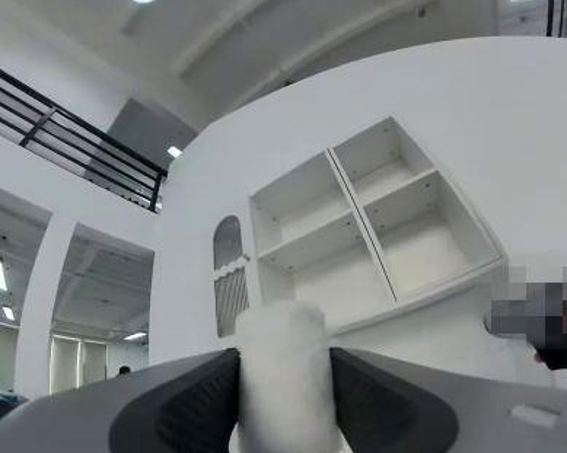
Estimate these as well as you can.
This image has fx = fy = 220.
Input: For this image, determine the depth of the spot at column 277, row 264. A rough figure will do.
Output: 0.88 m
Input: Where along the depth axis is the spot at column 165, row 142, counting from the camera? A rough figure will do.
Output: 3.50 m
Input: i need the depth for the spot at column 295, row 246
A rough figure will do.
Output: 0.78 m
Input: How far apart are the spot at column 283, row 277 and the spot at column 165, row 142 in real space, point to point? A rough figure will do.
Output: 3.73 m
